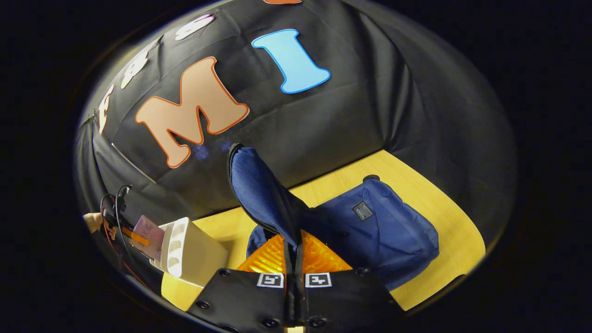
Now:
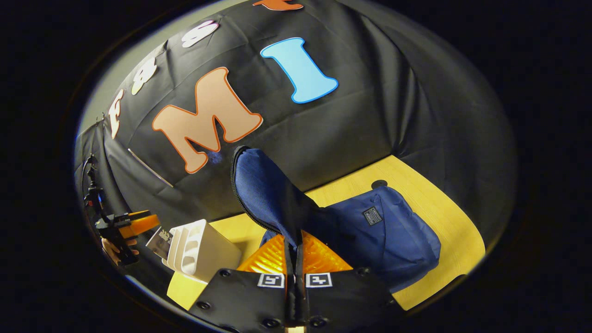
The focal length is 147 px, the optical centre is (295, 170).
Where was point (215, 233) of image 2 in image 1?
[199, 232]
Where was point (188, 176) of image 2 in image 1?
[170, 171]
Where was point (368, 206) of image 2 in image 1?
[357, 201]
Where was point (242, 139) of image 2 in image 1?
[227, 131]
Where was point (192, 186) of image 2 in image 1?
[175, 182]
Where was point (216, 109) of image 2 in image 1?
[200, 99]
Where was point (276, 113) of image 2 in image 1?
[264, 104]
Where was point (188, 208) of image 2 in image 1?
[172, 205]
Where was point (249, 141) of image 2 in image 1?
[234, 133]
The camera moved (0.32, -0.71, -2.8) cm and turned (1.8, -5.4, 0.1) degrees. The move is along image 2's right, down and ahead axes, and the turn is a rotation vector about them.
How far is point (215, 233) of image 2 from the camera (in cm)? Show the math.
Match in image 1: (199, 232)
Lens distortion: too large to triangulate
Estimated depth ~ 37.1 cm
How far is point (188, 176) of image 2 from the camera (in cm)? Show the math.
Match in image 1: (170, 171)
Lens distortion: too large to triangulate
Estimated depth ~ 51.0 cm
